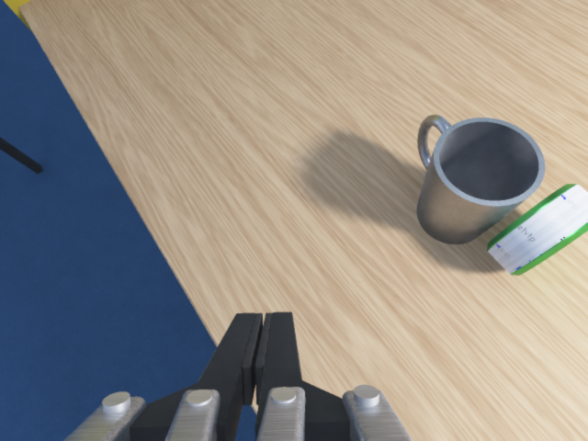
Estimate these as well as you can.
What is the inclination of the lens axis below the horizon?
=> 66 deg
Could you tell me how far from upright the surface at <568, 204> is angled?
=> 88 deg
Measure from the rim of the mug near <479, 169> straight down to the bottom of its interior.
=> 4 inches
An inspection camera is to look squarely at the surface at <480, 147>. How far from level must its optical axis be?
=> 3 deg
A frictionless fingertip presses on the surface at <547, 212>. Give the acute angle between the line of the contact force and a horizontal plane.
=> 71 deg
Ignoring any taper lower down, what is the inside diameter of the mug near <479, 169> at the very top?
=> 3 inches
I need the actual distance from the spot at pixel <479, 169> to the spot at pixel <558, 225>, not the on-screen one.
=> 4 inches
